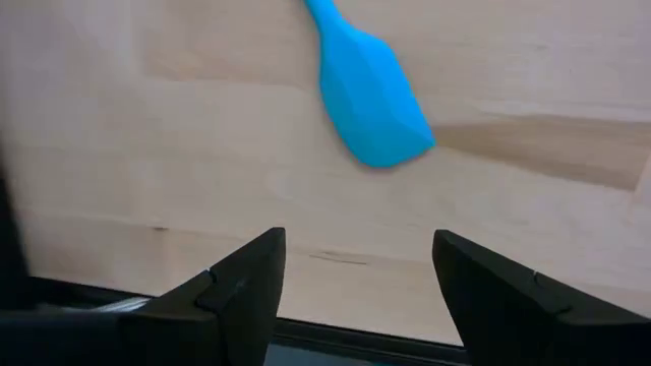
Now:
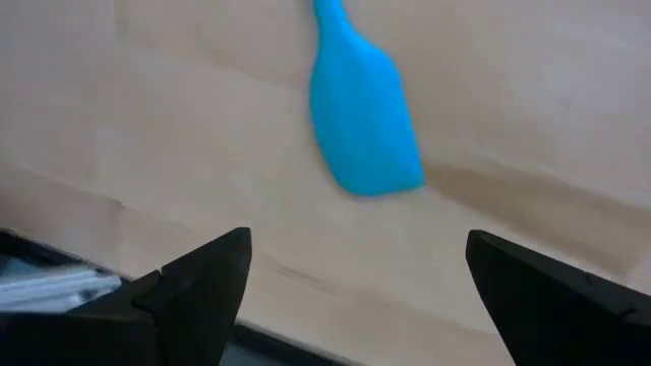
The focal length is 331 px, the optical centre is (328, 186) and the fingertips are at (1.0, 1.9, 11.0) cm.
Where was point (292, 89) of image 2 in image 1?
[305, 88]
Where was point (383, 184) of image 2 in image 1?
[399, 153]
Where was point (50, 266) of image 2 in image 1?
[108, 303]
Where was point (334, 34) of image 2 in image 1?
[332, 31]
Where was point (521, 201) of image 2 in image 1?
[523, 141]
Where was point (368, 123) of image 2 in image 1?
[377, 102]
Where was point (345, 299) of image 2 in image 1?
[379, 269]
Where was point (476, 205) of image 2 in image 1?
[485, 153]
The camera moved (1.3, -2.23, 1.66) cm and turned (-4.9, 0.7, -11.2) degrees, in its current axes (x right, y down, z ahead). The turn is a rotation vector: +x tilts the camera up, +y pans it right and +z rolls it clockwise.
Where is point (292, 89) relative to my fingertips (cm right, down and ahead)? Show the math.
Match in image 1: (305, 88)
Lens distortion: small
Without the rotation = (305, 88) rotated by (4.9, -0.7, 11.2) degrees = (323, 53)
Shift in y = 53 - 89 = -36 px
Pixels from centre = 53 - 186 = -133 px
Depth = (focal length · move down - pixels from centre · move ahead) / shift = (331 · (-2.23) - (-133) · 1.66) / (-36) = (-738.13 - (-220.78)) / (-36) = -517.35 / (-36) = 14.4 cm
Right of the camera = (x - centre x) · depth / focal length = (292 - 328) · 14.4 / 331 = -1.6 cm
Down from the camera = (y - centre y) · depth / focal length = (89 - 186) · 14.4 / 331 = -4.2 cm
Offset = (right, down, depth) - fingertips = (-1.6, -4.2, 14.4) - (1.0, 1.9, 11.0) = (-2.6, -6.1, 3.4) cm
Between the fingers? no
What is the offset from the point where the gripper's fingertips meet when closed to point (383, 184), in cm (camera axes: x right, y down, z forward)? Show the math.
Match in image 1: (399, 153)
Lens distortion: small
Without the rotation = (399, 153) rotated by (4.9, -0.7, 11.2) degrees = (403, 139)
Shift in y = 139 - 184 = -45 px
Pixels from centre = 139 - 186 = -47 px
Depth = (focal length · move down - pixels from centre · move ahead) / shift = (331 · (-2.23) - (-47) · 1.66) / (-45) = (-738.13 - (-78.02)) / (-45) = -660.11 / (-45) = 14.7 cm
Right of the camera = (x - centre x) · depth / focal length = (383 - 328) · 14.7 / 331 = 2.4 cm
Down from the camera = (y - centre y) · depth / focal length = (184 - 186) · 14.7 / 331 = -0.1 cm
Offset = (right, down, depth) - fingertips = (2.4, -0.1, 14.7) - (1.0, 1.9, 11.0) = (1.4, -2.0, 3.7) cm
Between the fingers? no
